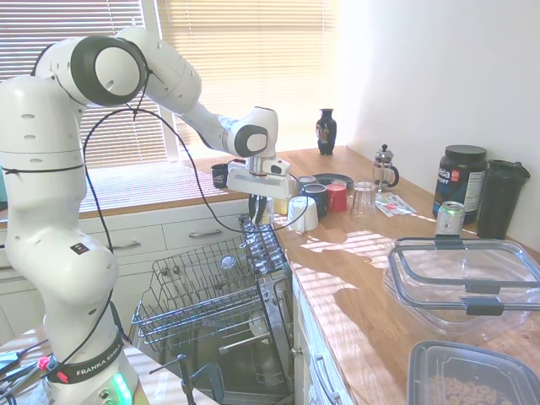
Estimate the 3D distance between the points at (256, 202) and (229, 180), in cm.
10.8
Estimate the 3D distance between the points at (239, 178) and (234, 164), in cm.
4.7
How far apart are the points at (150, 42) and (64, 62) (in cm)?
15.4
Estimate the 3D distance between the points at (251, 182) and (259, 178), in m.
0.030
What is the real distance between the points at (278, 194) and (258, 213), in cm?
9.8
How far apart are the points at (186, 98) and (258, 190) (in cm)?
38.6
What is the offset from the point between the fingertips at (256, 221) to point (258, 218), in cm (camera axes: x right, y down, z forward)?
0.6, -1.2, -1.9
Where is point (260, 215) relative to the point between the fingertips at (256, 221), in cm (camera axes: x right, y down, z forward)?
1.1, -2.0, -2.4
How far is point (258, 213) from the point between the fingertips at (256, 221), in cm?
3.5
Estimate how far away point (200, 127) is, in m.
0.864
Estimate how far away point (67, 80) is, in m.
0.502
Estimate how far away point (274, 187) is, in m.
0.962
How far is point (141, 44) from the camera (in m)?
0.575
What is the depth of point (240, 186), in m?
0.997
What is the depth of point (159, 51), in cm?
59.9
